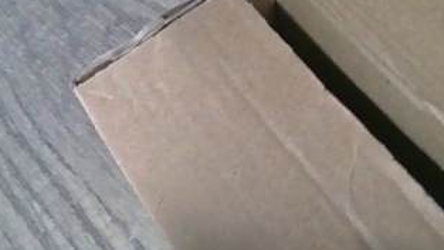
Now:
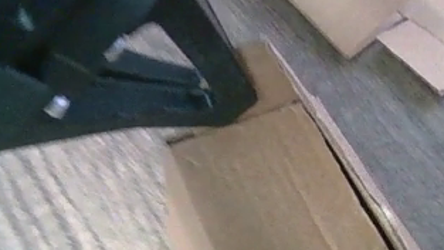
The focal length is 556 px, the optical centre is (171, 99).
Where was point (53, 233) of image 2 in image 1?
[55, 205]
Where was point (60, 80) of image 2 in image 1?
moved
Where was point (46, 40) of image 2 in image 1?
moved
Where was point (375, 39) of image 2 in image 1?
out of view
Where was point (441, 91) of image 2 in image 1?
out of view
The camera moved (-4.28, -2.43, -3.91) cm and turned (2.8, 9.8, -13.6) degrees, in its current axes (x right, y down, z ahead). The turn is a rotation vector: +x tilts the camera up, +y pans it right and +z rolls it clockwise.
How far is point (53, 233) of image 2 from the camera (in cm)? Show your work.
Same point in image 1: (55, 205)
Lens distortion: small
Without the rotation = (55, 205) rotated by (-2.8, -9.8, 13.6) degrees = (-77, 196)
Shift in x = -77 - 53 = -130 px
Pixels from centre = -77 - 171 = -248 px
Depth = (focal length × move right - pixels from centre × move ahead) / shift = (556 × (-4.28) - (-248) × (-3.91)) / (-130) = (-2379.68 - 969.68) / (-130) = -3349.36 / (-130) = 25.8 cm
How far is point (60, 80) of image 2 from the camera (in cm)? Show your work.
Same point in image 1: it moved, so can't triangulate
Depth ≈ 9.3 cm
